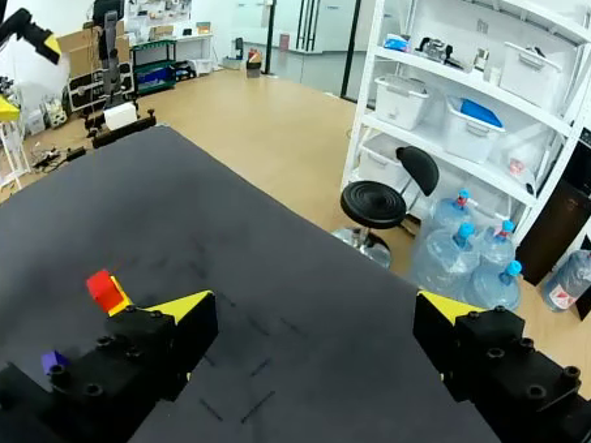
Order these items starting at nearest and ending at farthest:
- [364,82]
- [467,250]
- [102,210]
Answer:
[102,210], [467,250], [364,82]

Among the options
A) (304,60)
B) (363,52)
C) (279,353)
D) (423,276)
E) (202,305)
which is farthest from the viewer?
(304,60)

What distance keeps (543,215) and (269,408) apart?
1.61 metres

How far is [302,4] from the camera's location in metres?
2.86

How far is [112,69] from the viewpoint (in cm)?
175.9

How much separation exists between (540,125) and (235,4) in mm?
4617

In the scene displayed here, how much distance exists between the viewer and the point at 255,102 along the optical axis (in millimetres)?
3003

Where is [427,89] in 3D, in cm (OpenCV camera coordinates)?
(81.2, -82.4, 143.5)

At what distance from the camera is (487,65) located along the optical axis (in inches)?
37.81

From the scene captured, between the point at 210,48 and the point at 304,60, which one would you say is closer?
the point at 304,60

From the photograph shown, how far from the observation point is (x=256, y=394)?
0.936ft

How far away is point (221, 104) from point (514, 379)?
331.2 cm

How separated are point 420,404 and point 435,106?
5.503 ft

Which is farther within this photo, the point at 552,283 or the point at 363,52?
the point at 363,52

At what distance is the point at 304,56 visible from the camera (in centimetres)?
337.7

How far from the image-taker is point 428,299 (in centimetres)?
9.4

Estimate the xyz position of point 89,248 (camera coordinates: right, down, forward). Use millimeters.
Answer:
(-390, 59, 411)

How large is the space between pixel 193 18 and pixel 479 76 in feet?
13.58

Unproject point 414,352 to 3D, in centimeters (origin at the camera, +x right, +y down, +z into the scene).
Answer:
(16.1, 18.9, 33.2)

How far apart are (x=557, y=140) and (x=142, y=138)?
2.00 metres

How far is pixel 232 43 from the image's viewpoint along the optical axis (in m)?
3.98

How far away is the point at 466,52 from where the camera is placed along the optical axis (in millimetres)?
1175

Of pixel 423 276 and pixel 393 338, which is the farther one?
pixel 423 276
